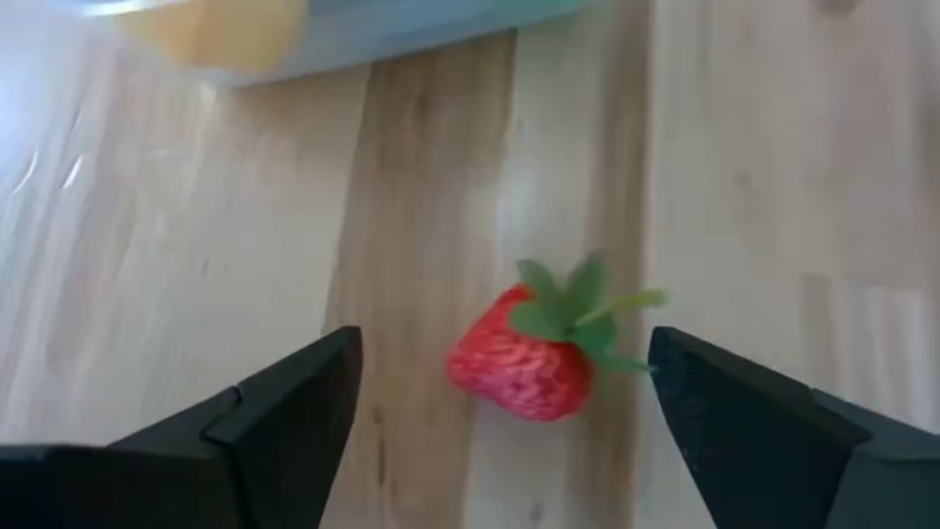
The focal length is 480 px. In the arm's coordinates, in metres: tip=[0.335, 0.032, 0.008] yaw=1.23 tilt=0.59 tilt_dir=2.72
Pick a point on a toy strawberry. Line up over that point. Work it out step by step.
Toy strawberry: at (536, 353)
Where the gripper would land: (517, 352)
Gap right in the picture ≈ 0.004 m
Gap up in the picture ≈ -0.001 m
Picture right, in the arm's axes = (cos(yaw), sin(yaw)) = (cos(1.23), sin(1.23)) = (0.334, 0.942)
Picture up, in the arm's axes = (-sin(yaw), cos(yaw)) = (-0.942, 0.334)
Move = gap right * picture right + gap up * picture up = 0.004 * (0.334, 0.942) + (-0.001) * (-0.942, 0.334) = (0.002, 0.003) m
New position = tip + move = (0.335, 0.032) + (0.002, 0.003) = (0.337, 0.035) m
Length of the move = sqrt(0.002^2 + 0.003^2) = 0.004 m
Lined up before moving (within 0.02 m)? 0.004 < 0.02, so yes
